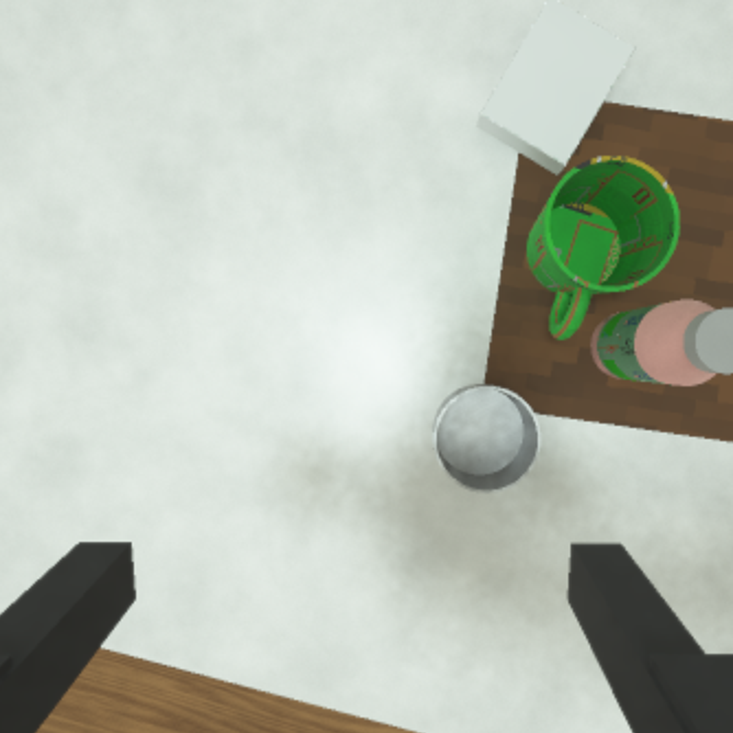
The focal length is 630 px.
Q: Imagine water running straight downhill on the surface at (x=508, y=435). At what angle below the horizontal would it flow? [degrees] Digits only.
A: 1
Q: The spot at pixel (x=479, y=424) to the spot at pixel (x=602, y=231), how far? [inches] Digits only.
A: 6.0
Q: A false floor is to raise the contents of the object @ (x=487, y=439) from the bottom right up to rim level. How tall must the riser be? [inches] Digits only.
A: 1.8
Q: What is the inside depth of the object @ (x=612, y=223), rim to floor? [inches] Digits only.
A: 3.0
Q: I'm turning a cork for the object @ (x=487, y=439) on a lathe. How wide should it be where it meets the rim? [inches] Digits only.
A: 2.4
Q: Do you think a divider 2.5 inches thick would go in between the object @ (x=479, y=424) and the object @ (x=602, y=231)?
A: nope
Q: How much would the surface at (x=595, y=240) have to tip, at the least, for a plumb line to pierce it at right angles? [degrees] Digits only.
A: 0
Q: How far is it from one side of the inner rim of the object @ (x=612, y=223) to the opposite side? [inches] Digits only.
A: 2.7
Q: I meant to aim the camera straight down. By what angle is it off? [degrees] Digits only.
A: 4
